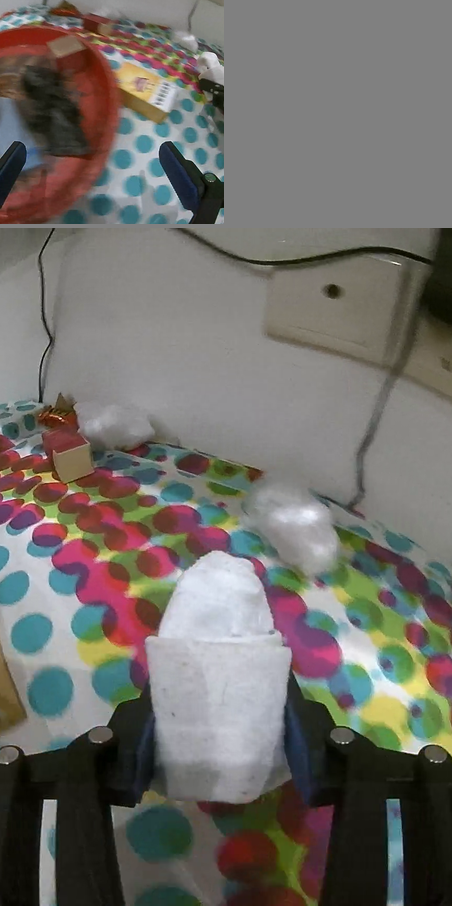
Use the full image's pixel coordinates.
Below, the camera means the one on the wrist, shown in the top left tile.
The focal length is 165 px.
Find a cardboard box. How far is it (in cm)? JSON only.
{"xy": [67, 46], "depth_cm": 22.5}
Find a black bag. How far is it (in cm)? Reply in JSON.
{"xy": [53, 107], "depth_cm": 17.4}
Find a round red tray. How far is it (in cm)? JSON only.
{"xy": [109, 85], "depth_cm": 19.4}
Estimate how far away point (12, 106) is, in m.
0.174
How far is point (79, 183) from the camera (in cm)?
12.5
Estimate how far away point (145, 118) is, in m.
0.209
